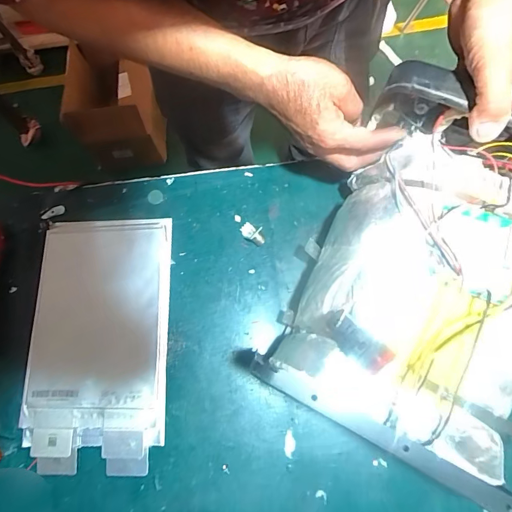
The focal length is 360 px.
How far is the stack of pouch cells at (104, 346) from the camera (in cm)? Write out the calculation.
Endpoints: (117, 220), (107, 475)
True span ~ 29.4 cm
Span in pixels = sqrt((117 - 107)**2 + (475 - 220)**2) = 255 px
Depth = focal length * true span / span in pixels = 360 * 29.4 / 255 = 41.5 cm
